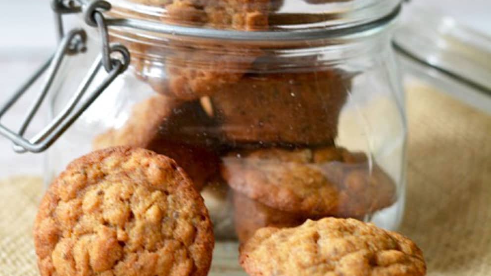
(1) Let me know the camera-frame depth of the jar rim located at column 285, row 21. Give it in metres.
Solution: 0.419
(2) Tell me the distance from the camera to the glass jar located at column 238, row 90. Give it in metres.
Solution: 0.424
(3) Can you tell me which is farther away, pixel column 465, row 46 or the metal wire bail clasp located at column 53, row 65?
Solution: pixel column 465, row 46
